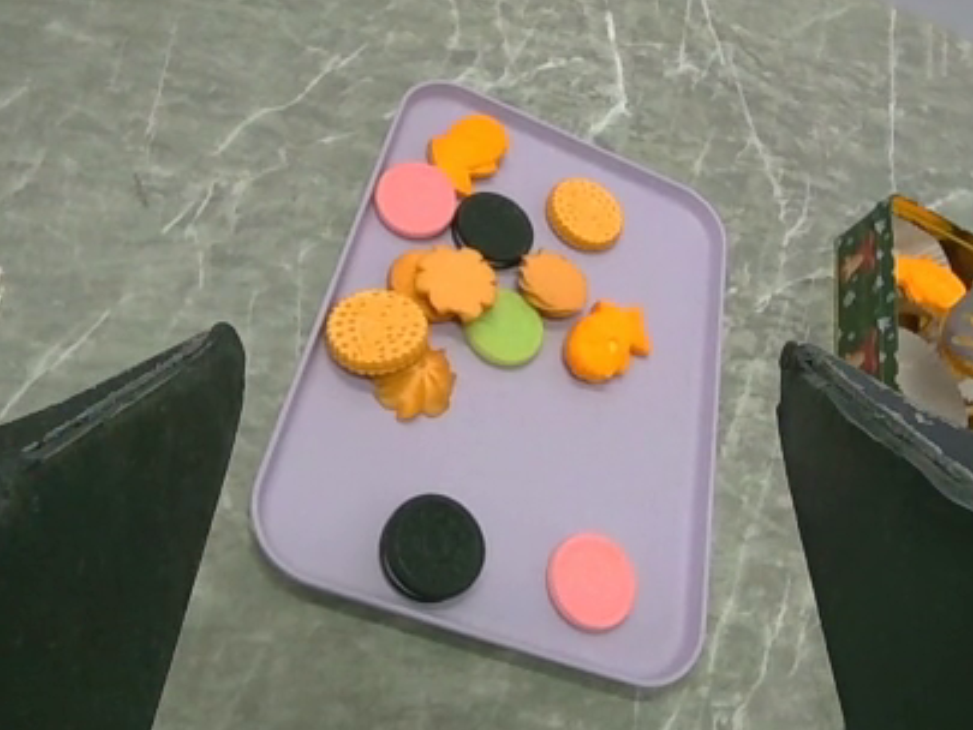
Question: Seen from the wrist camera, if the arm fetches the orange cookie at (373, 330) and brings it back to the gripper's starting point, is the trip back a move to the left?
Answer: no

Question: In image coordinates where y increases downward, which object has the bigger y value: the black cookie at (433, 539) or the orange cookie at (373, 330)?
Answer: the black cookie

Question: If this photo were rotated 180 degrees, which would then sit nearer the top edge, the orange cookie at (373, 330) or the black cookie at (433, 539)?
Answer: the black cookie

